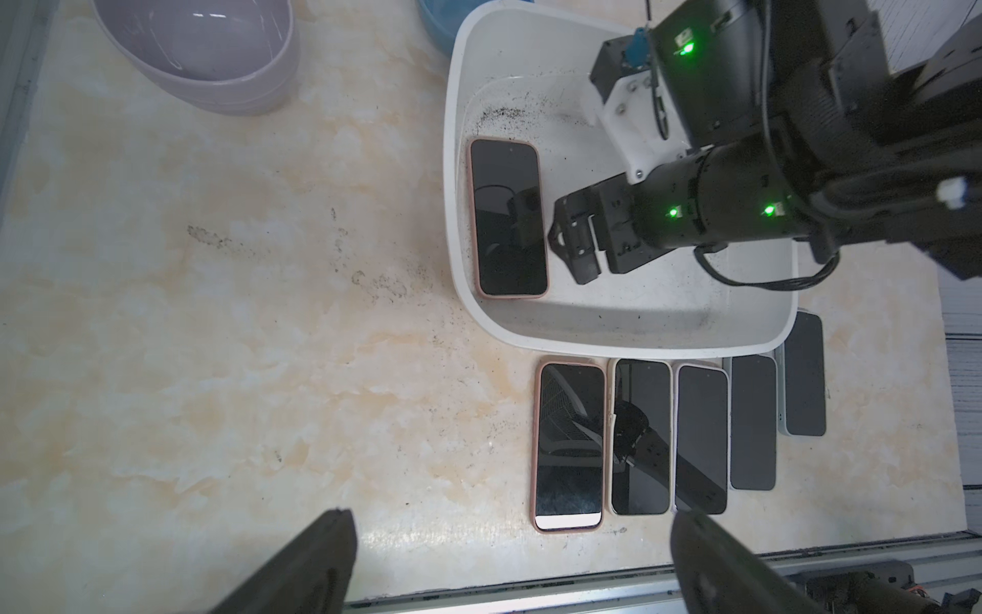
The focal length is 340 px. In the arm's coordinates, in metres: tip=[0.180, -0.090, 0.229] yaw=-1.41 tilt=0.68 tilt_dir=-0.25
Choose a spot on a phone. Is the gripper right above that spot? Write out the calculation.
Phone: pixel (509, 231)
Where the gripper would land: (422, 419)
Error right in the picture: about 0.074 m
Error up in the picture: about 0.162 m
Picture right, in the arm's axes = (cos(yaw), sin(yaw)) = (cos(-1.41), sin(-1.41)) = (0.160, -0.987)
Picture up, in the arm's axes = (-sin(yaw), cos(yaw)) = (0.987, 0.160)
Move = error right * picture right + error up * picture up = 0.074 * (0.160, -0.987) + 0.162 * (0.987, 0.160) = (0.172, -0.047) m
Target = tip + move = (0.180, -0.090) + (0.172, -0.047) = (0.352, -0.137) m
Distance to move = sqrt(0.172^2 + (-0.047)^2) = 0.178 m
Lined up (within 0.02 m)? 0.178 >= 0.02, so no
